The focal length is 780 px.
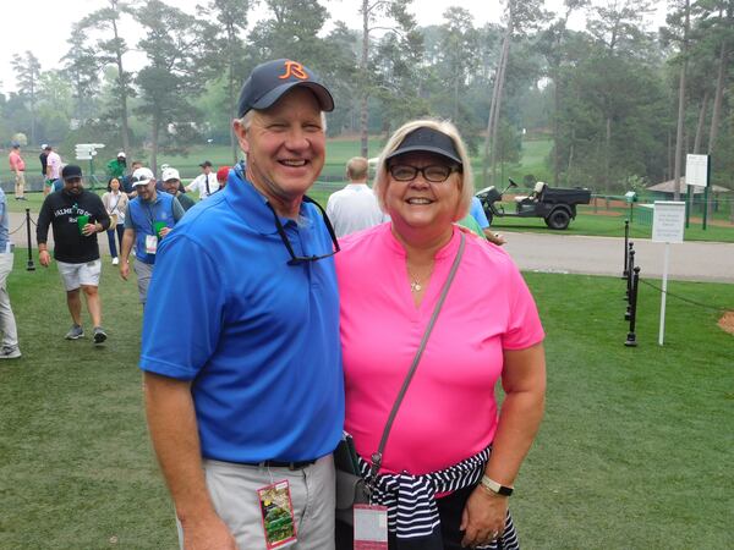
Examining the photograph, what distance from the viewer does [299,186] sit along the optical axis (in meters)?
2.18

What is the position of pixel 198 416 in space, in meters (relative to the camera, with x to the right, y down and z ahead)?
(-0.45, 0.38, 2.09)

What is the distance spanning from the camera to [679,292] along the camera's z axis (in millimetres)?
12742

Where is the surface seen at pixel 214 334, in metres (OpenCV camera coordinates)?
(-0.39, 0.15, 2.00)

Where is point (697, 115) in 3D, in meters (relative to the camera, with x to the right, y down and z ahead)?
(23.63, -11.40, 56.03)

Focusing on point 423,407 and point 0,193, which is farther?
point 0,193

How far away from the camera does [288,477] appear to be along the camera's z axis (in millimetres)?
2184

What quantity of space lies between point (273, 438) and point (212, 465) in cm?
18

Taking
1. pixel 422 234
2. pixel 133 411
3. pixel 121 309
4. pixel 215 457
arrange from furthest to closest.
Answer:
1. pixel 121 309
2. pixel 133 411
3. pixel 422 234
4. pixel 215 457

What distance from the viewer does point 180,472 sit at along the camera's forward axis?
2020 mm

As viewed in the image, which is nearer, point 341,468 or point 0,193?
point 341,468

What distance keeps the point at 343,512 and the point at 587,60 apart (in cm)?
5601

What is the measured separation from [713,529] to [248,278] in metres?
3.71

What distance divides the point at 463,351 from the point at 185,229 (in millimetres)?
922

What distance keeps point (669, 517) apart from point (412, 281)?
3.05m

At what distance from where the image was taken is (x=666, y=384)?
7.49 meters

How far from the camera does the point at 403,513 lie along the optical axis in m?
2.39

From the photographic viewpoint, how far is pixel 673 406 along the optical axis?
6824 mm

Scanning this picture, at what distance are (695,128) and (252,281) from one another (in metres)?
60.9

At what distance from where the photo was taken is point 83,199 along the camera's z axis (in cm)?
848

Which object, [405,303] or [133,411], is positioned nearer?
[405,303]

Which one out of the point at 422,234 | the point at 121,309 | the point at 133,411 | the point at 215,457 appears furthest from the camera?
the point at 121,309

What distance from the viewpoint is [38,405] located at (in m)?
6.54
